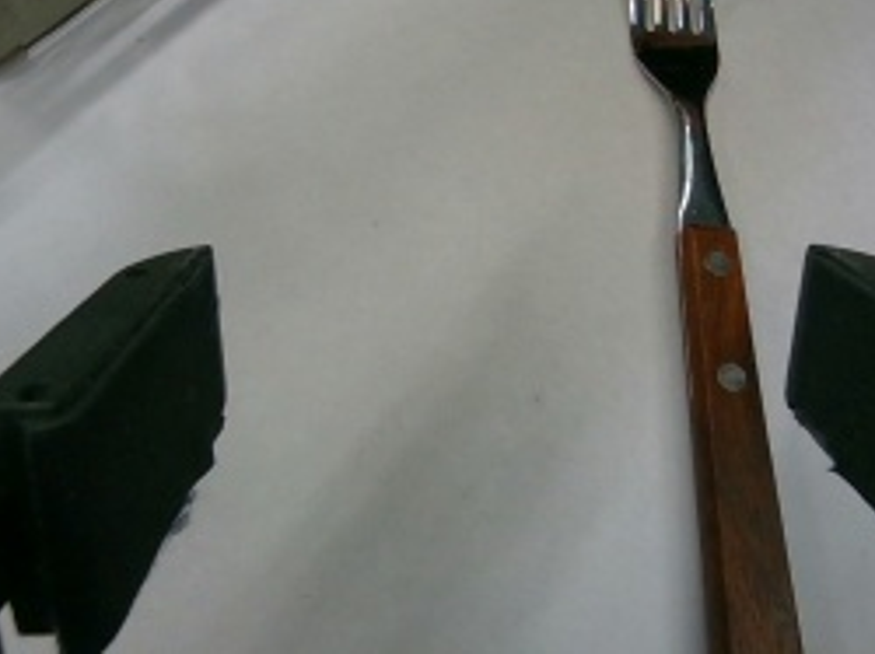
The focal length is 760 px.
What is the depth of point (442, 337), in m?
0.173
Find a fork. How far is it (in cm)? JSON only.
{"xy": [673, 15], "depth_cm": 21.8}
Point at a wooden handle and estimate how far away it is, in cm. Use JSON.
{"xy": [743, 550], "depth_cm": 14.5}
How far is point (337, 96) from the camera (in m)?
0.202
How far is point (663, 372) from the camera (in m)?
0.171
